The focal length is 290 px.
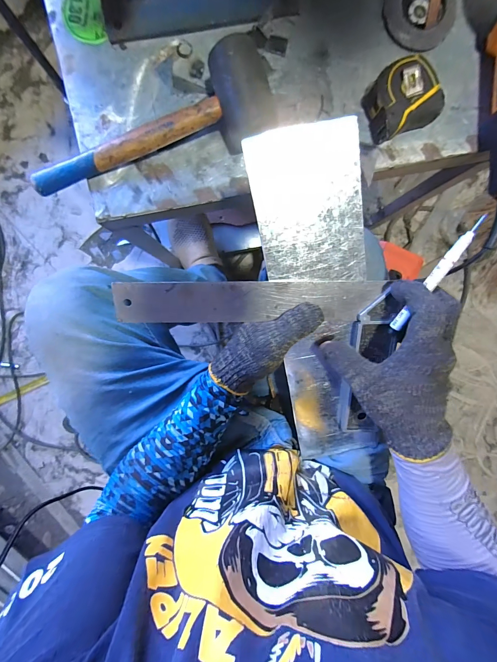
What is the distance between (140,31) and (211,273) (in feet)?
1.308

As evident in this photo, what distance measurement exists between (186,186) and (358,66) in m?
0.274

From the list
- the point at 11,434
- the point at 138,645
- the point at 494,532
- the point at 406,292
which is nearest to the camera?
the point at 138,645

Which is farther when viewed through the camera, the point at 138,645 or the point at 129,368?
the point at 129,368

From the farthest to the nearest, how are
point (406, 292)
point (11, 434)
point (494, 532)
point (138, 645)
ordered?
point (11, 434), point (494, 532), point (406, 292), point (138, 645)

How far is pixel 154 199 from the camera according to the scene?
0.390 m

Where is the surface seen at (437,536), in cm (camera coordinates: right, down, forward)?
(20.1, 21.8, 31.2)

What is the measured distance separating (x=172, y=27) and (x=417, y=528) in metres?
0.666

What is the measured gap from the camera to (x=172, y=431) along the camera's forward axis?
0.338 meters

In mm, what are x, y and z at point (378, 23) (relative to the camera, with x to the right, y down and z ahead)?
(167, -395, 378)

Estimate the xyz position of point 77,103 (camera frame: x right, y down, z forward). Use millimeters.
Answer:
(-218, -291, 375)

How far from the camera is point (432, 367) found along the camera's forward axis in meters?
0.257

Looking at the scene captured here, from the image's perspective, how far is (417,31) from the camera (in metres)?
0.376

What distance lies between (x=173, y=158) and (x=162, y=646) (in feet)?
1.568

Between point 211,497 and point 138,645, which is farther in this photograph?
point 211,497

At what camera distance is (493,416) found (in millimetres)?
1018

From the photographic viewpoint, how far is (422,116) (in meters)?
0.367

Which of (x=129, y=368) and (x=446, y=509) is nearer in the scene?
(x=446, y=509)

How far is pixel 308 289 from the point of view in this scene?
11.92 inches

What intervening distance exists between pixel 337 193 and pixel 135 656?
0.374 meters

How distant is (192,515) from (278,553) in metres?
0.105

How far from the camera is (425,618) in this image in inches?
7.99

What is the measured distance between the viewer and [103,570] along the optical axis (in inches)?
9.94
